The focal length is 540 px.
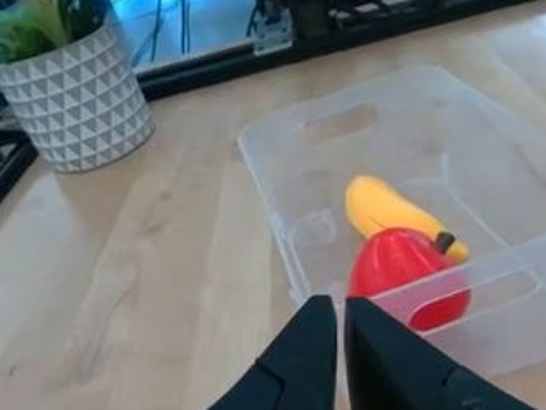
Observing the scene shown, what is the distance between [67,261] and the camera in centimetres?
43.1

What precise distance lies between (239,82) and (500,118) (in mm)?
433

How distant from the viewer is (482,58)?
1.734ft

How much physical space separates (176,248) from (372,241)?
0.193m

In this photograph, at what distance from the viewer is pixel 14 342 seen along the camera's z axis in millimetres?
362

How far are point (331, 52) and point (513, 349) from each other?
505 mm

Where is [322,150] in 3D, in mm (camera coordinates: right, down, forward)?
(34, -37, 369)

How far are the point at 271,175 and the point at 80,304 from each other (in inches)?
6.33

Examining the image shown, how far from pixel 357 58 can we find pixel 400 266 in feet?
1.440

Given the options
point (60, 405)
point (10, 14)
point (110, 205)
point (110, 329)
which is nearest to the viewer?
point (60, 405)

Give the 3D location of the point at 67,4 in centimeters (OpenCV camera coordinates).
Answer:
(-19.9, -19.4, 53.5)

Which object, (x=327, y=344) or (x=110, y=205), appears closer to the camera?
(x=327, y=344)

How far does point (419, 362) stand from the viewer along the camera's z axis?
0.074m

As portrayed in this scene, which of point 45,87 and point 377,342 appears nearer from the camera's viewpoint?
point 377,342

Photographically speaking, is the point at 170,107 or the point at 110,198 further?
the point at 170,107

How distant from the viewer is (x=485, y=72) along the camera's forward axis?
0.501 meters

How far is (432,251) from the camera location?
23.8 cm

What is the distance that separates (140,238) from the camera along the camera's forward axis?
1.409 feet

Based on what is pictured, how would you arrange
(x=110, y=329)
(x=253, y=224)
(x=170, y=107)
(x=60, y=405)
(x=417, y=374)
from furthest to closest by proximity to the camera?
(x=170, y=107), (x=253, y=224), (x=110, y=329), (x=60, y=405), (x=417, y=374)

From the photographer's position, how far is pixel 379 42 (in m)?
0.645

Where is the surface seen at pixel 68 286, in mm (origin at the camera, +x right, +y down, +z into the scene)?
(-151, 61, 401)

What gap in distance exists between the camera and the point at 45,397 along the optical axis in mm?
311
